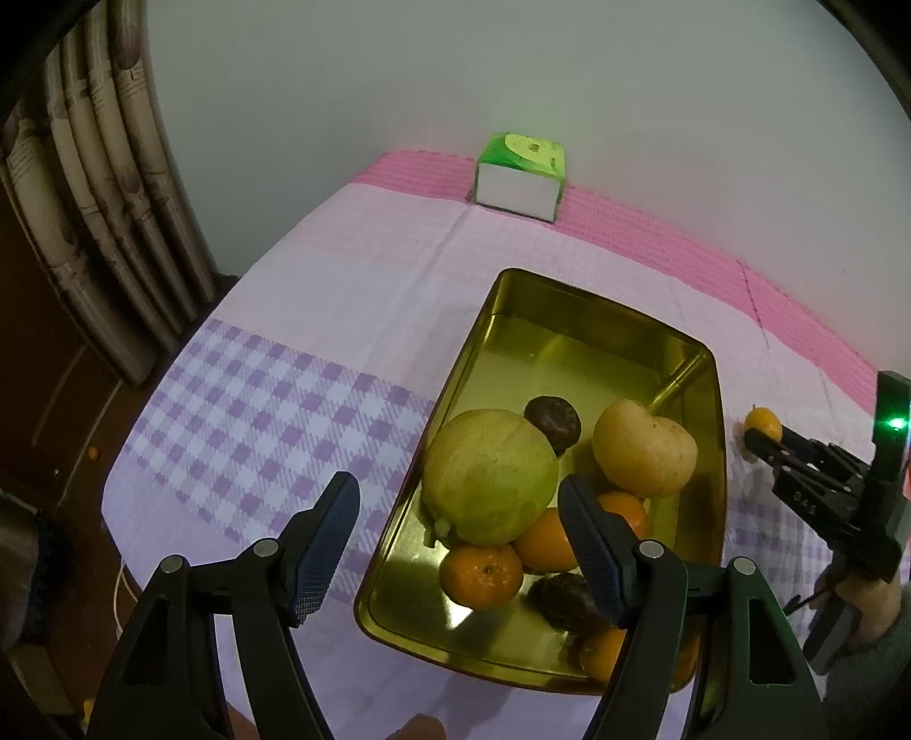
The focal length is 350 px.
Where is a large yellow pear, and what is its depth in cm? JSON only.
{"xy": [488, 481], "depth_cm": 13.9}
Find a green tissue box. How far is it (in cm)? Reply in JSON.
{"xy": [520, 173], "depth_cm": 31.7}
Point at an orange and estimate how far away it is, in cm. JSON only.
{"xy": [476, 576], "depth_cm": 14.3}
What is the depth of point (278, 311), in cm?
25.5
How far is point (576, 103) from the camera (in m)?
0.319
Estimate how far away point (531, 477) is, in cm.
14.4
